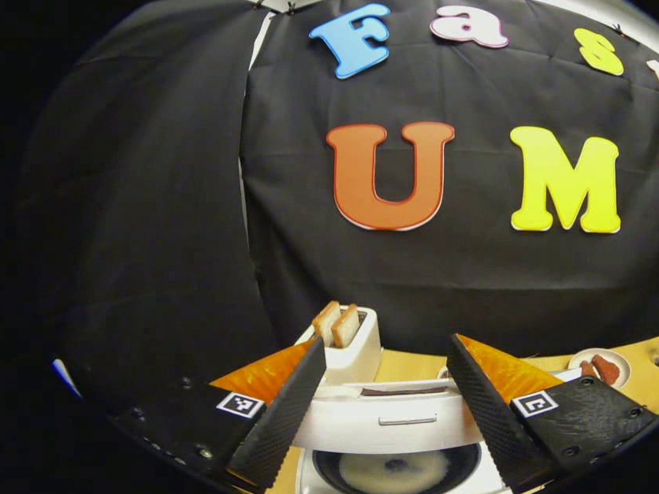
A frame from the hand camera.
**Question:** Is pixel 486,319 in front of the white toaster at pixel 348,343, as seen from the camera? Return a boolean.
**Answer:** false

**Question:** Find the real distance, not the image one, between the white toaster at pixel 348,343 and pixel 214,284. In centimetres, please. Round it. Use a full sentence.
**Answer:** In the real scene, the white toaster at pixel 348,343 and pixel 214,284 are separated by 44 centimetres, point to point.

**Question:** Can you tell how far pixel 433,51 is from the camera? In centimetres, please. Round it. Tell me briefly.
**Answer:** Pixel 433,51 sits 42 centimetres from the camera.

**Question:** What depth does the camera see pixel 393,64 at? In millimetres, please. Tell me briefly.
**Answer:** The distance from the camera to pixel 393,64 is 466 millimetres.

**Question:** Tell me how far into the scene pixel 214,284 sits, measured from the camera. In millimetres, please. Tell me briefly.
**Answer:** Looking through the camera, pixel 214,284 is about 640 millimetres away.

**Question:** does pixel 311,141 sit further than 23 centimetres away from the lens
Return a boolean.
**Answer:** true

